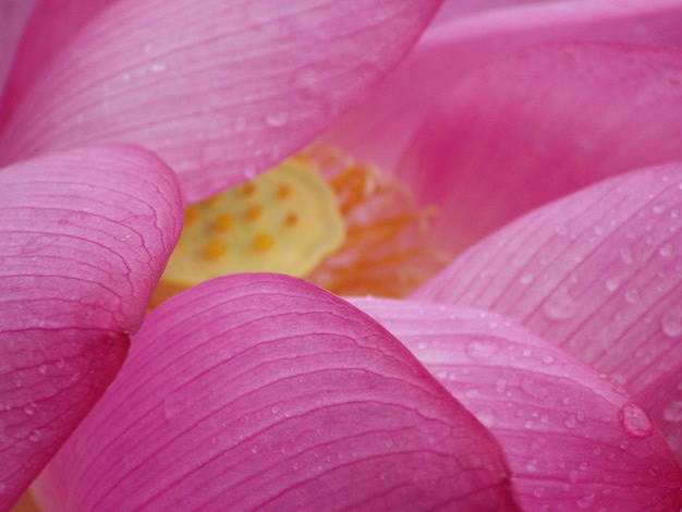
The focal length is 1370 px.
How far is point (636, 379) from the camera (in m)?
0.15
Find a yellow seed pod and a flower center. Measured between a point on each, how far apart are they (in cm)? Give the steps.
Yellow seed pod: at (259, 228), depth ≈ 21.6 cm
Flower center: at (308, 230), depth ≈ 21.7 cm
Difference across the image ≈ 0.8 cm
Depth difference = 21.7 − 21.6 = 0.1 cm
Distance = √(difference across the image² + depth difference²) = √(0.8² + 0.1²) = 0.8 cm
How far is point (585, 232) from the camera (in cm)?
16.0
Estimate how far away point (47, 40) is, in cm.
19.1
